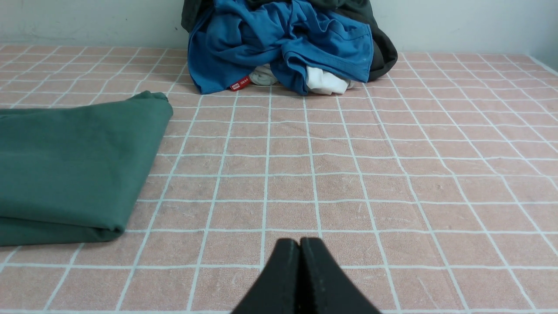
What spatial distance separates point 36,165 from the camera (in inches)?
14.07

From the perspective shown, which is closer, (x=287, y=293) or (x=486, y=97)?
(x=287, y=293)

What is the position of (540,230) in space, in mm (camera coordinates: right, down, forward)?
(224, 59, 351)

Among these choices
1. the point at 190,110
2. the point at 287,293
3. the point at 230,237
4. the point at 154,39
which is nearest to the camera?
the point at 287,293

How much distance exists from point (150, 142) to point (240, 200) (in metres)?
0.118

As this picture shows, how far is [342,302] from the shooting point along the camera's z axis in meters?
0.080

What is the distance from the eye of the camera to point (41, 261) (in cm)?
30.4

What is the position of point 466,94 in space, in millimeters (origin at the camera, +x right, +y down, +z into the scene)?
(269, -104, 597)

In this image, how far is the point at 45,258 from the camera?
30.6cm

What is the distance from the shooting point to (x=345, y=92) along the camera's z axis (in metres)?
0.593

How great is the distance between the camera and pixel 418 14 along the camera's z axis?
0.719 m

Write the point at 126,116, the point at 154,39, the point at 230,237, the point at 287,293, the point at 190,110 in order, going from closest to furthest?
1. the point at 287,293
2. the point at 230,237
3. the point at 126,116
4. the point at 190,110
5. the point at 154,39

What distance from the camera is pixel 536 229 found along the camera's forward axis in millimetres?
352

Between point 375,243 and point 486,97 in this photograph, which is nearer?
point 375,243

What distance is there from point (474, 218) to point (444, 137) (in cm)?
14.9

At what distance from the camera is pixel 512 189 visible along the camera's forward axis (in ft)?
1.311

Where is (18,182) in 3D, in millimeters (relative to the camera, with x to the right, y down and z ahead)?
(-223, 15, 330)

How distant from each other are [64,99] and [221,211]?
33.4cm

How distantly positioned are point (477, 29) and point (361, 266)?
2.004 feet

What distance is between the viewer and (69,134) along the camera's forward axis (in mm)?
401

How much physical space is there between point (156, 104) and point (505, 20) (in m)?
0.641

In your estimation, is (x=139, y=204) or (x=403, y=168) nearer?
(x=139, y=204)

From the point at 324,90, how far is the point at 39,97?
0.394 metres
